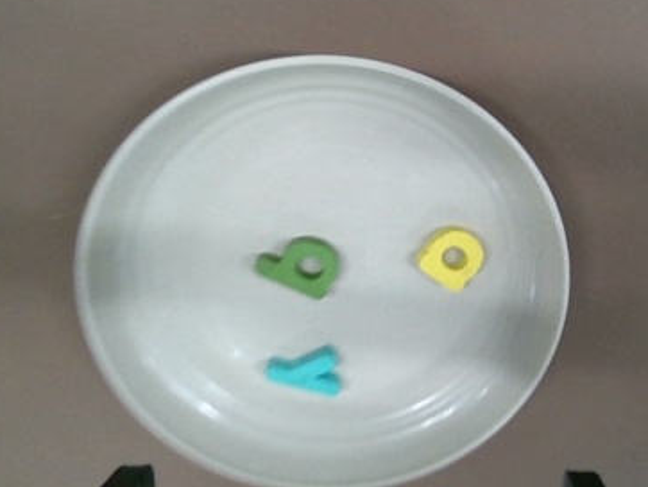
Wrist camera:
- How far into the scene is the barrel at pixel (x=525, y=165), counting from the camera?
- Not in this picture.
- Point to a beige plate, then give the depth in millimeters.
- (x=319, y=142), 281mm
